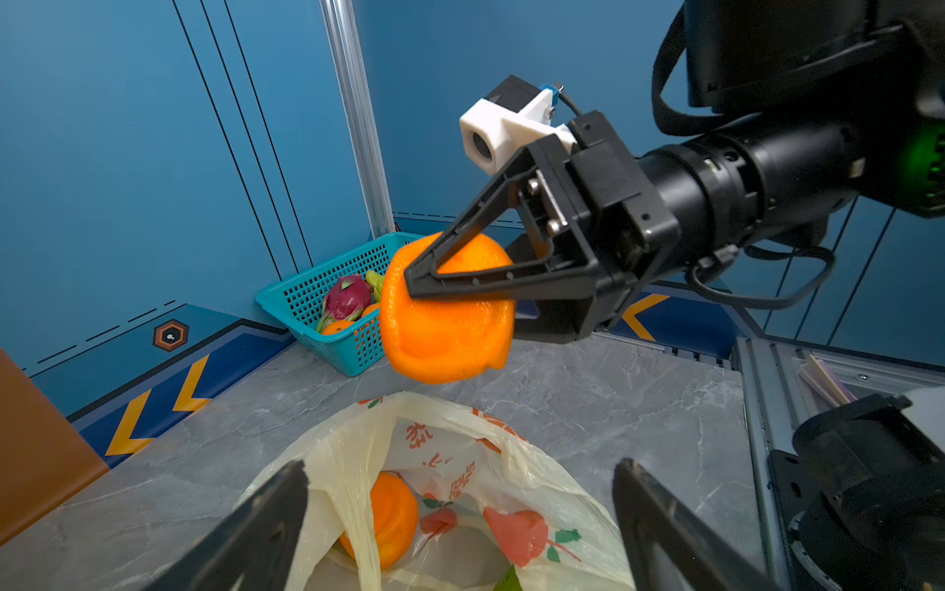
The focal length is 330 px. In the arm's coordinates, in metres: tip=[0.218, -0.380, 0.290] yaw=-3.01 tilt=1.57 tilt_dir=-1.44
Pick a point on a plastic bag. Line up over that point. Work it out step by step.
Plastic bag: pixel (460, 449)
Spot straight below the gripper: below the image
Offset right in the image: about -0.010 m
Offset up in the image: about 0.136 m
Image right, in the arm's axes = (cos(yaw), sin(yaw)) = (cos(-3.01), sin(-3.01)) = (-0.991, -0.131)
Image up, in the arm's axes = (-sin(yaw), cos(yaw)) = (0.131, -0.991)
Move = offset right * image right + offset up * image up = -0.010 * (-0.991, -0.131) + 0.136 * (0.131, -0.991) = (0.028, -0.133) m
New position = tip + move = (0.218, -0.380) + (0.028, -0.133) = (0.246, -0.513) m
Distance to move = sqrt(0.028^2 + (-0.133)^2) = 0.136 m
Lined up before moving (within 0.02 m)? 0.136 >= 0.02, so no
